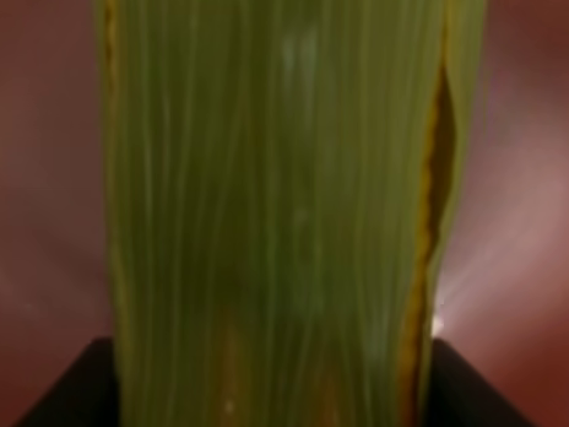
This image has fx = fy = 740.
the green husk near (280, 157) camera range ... 77 millimeters
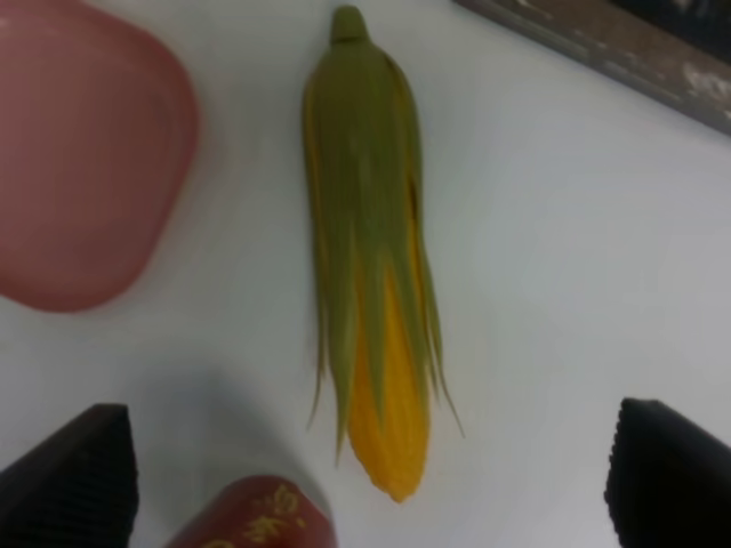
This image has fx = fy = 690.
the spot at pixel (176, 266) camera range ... 316 millimeters
